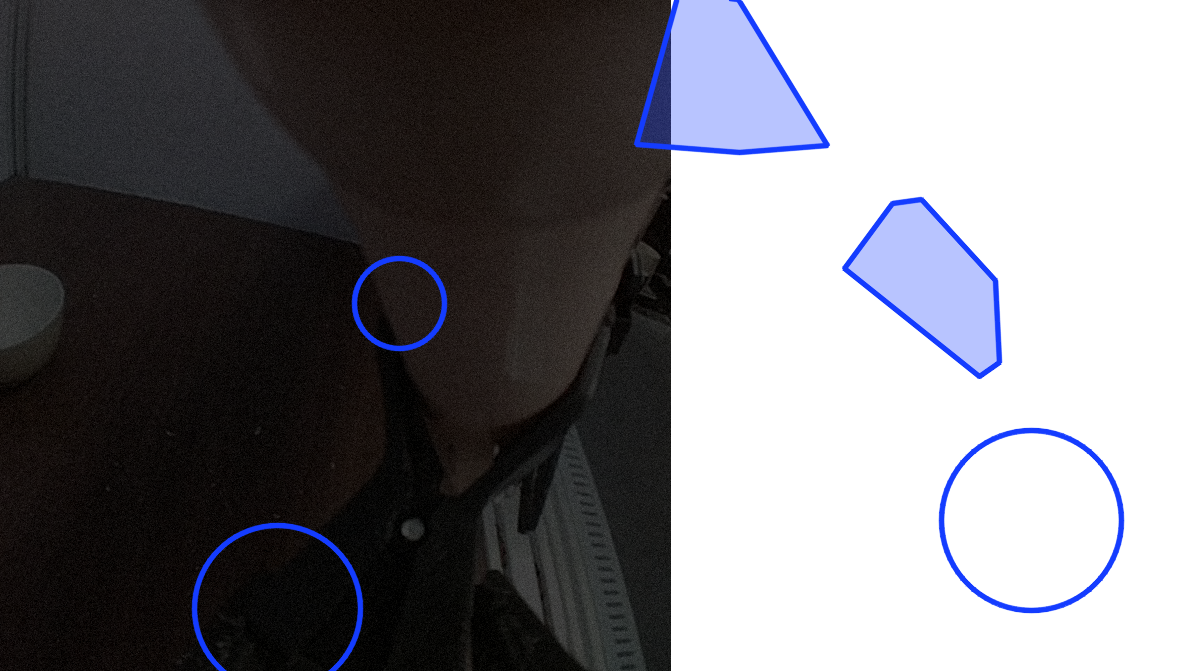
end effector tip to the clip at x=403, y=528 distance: 2 cm
